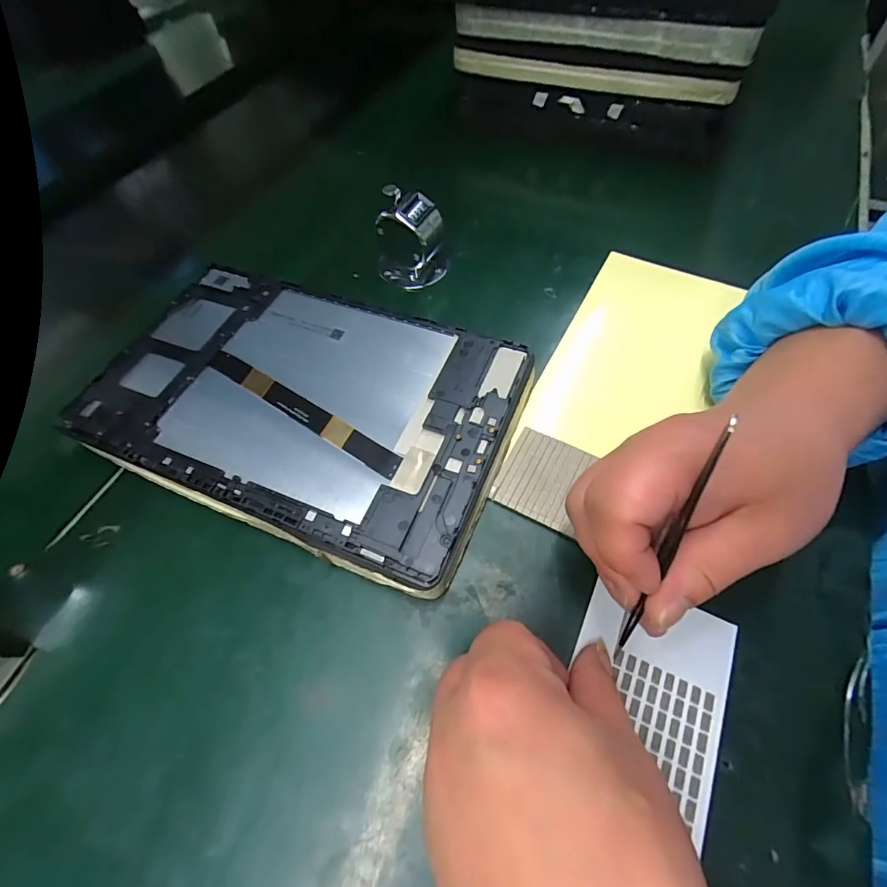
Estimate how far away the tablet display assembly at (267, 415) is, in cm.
25.8
